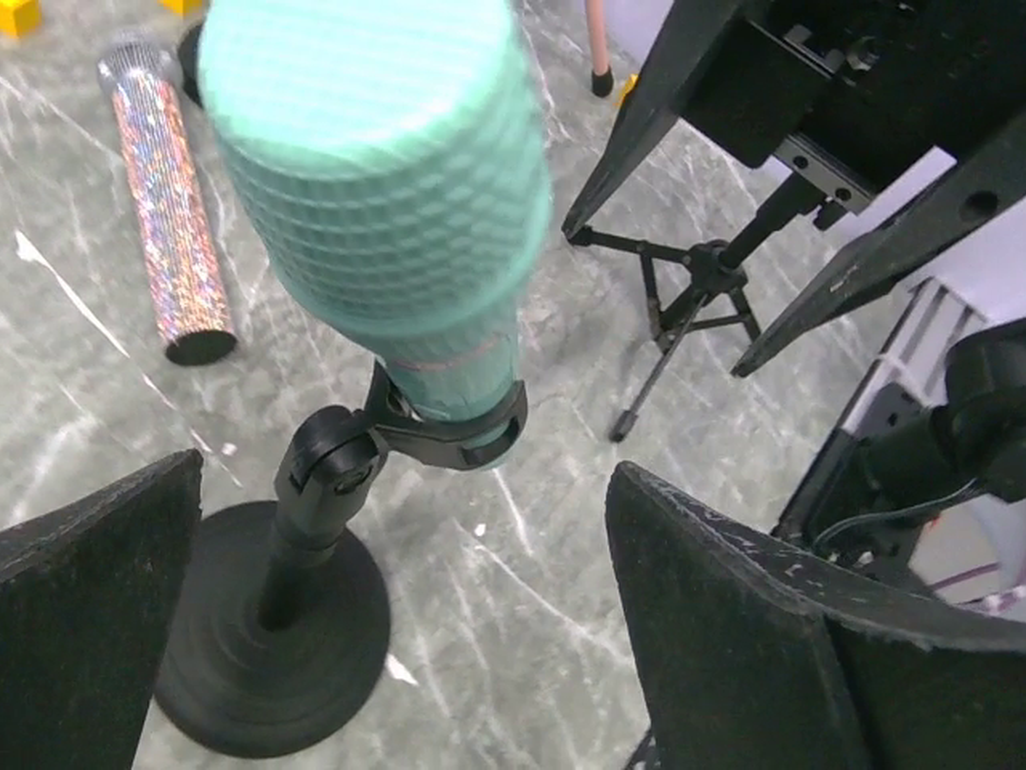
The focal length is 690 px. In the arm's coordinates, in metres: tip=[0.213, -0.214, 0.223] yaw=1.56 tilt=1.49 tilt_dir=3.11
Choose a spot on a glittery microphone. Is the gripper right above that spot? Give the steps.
Glittery microphone: at (137, 68)
Where the gripper would land: (402, 470)
Offset right in the picture ≈ -0.138 m
Offset up in the picture ≈ 0.328 m
Picture right, in the arm's axes = (cos(yaw), sin(yaw)) = (cos(1.56), sin(1.56)) = (0.011, 1.000)
Picture up, in the arm's axes = (-sin(yaw), cos(yaw)) = (-1.000, 0.011)
Move = offset right * picture right + offset up * picture up = -0.138 * (0.011, 1.000) + 0.328 * (-1.000, 0.011) = (-0.330, -0.134) m
Target = tip + move = (0.213, -0.214) + (-0.330, -0.134) = (-0.117, -0.348) m
Length of the move = sqrt((-0.330)^2 + (-0.134)^2) = 0.356 m
Lined up (within 0.02 m)? 0.356 >= 0.02, so no
